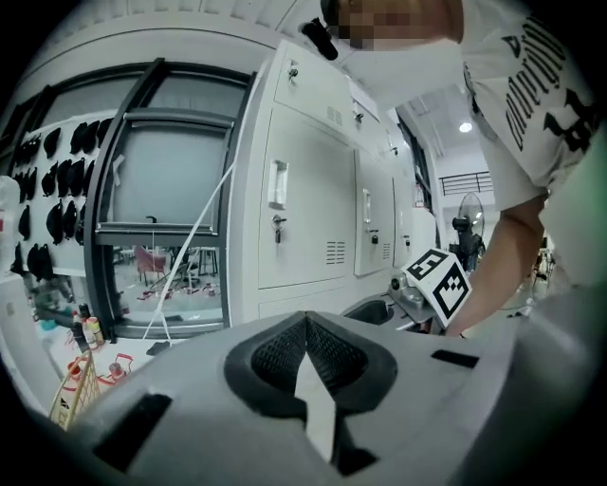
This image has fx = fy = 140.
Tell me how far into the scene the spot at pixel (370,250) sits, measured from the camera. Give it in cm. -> Approximately 45.9 cm
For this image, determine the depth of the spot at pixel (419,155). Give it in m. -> Approximately 3.533 m
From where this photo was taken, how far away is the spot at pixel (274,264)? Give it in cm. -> Approximately 28.9 cm
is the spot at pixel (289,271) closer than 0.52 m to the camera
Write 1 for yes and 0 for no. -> 1
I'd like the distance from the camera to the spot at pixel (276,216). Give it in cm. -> Approximately 28.6 cm
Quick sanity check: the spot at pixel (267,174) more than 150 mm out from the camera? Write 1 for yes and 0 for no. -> 1
